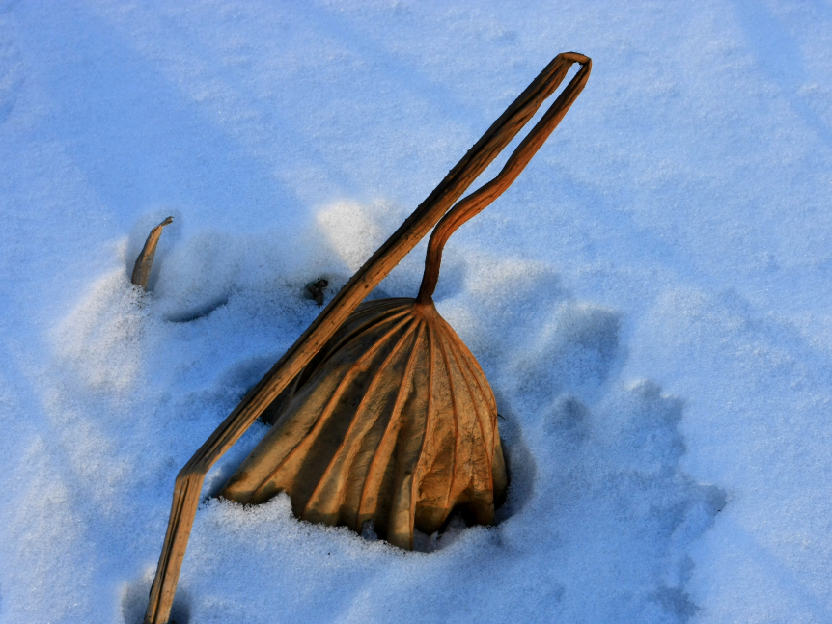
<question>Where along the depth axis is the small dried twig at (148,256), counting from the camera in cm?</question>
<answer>Somewhere near 92.9 centimetres.</answer>
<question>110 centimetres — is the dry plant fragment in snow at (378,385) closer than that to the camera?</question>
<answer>yes</answer>
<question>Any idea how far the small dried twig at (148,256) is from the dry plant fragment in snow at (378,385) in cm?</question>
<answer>Just about 23.0 centimetres.</answer>
